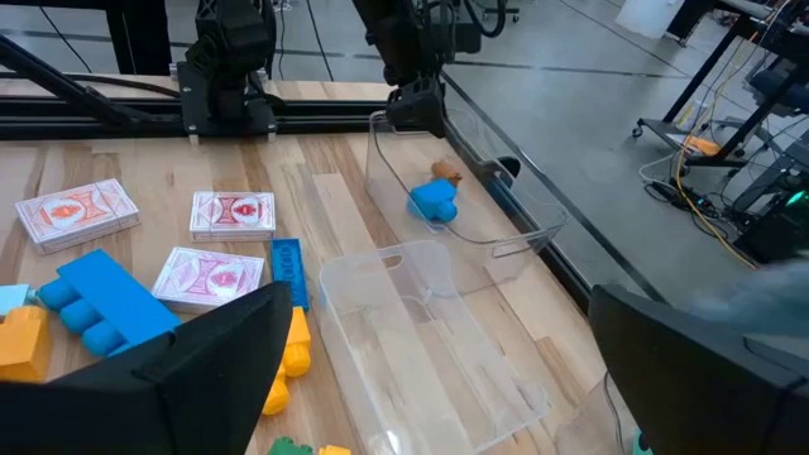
**The small blue toy at pixel x=108, y=309 sideways from the fingers: how far in centimeters?**
left 26.4

**Robot self-check: advance 40 centimeters in gripper direction; still short of the small blue toy at pixel x=108, y=309?**
no

